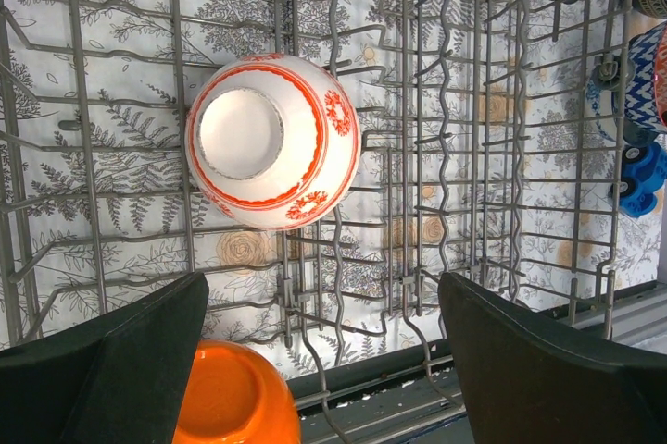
1. Do the gripper's fingertips sit more than 0.04 metres away from the red-and-white bowl at <272, 120>, measured in a straight line?
Yes.
2. hey, quick one: if someone slid the dish rack at <480, 142> over to the orange bowl at <237, 404>, would it be getting closer to the camera or farther from it?
closer
3. Which horizontal direction must the dish rack at <480, 142> itself travel to be centred in the picture?
left
